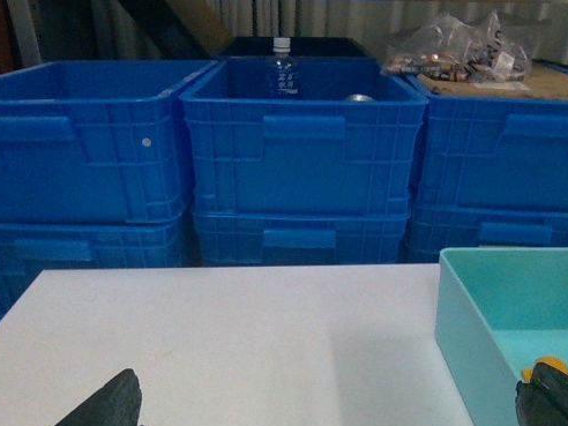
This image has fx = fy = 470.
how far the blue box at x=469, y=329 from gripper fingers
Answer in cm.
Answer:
32.5 cm
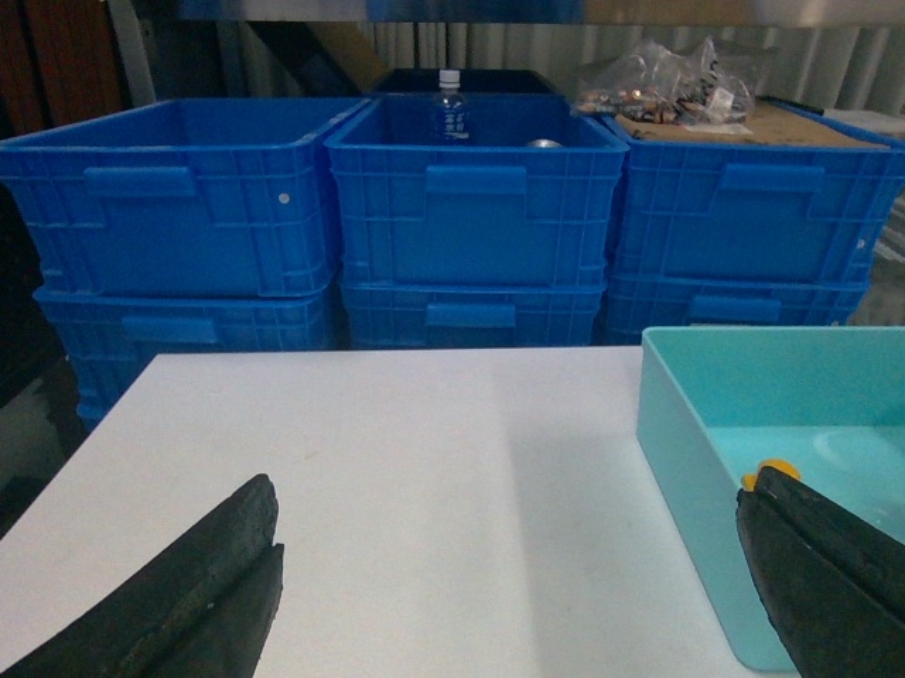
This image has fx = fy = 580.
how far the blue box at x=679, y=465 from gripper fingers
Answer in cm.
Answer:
33.3 cm
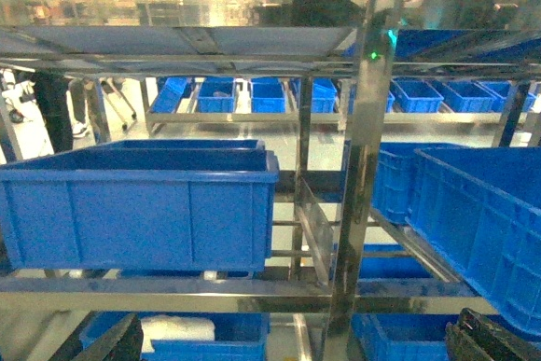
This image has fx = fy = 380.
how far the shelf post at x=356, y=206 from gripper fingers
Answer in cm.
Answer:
41.4 cm
